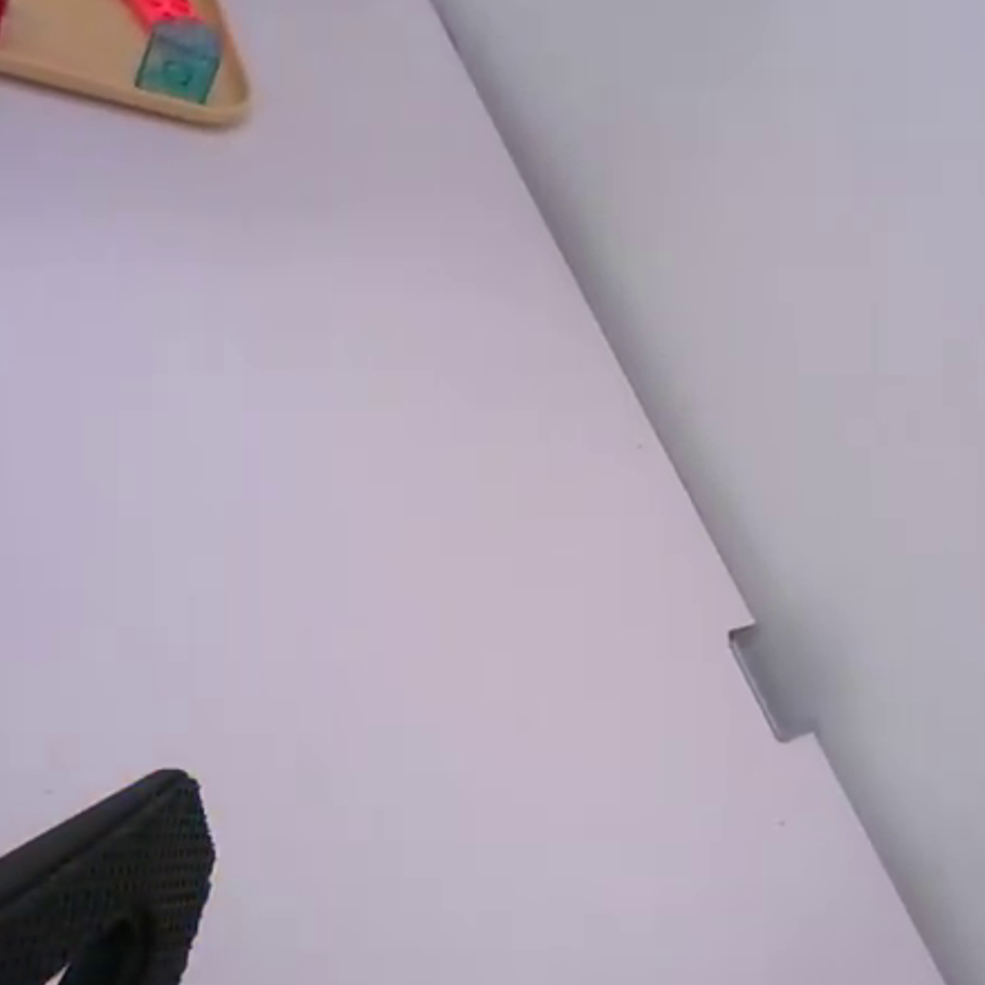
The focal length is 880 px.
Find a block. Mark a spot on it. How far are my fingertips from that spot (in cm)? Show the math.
Where the fingertips would meet: pixel (628, 815), depth ≈ 9.5 cm
Block: pixel (182, 54), depth ≈ 43.8 cm
Ahead = object depth - fingertip depth = 43.8 - 9.5 = 34.3 cm
Right of the fingertips ≈ -22.1 cm
Down from the fingertips ≈ -25.5 cm
Total distance = √(ahead² + right² + down²) = √(34.3² + (-22.1)² + (-25.5)²) = 48.1 cm
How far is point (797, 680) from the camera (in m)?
0.511
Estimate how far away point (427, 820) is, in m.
0.318
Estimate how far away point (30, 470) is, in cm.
30.3
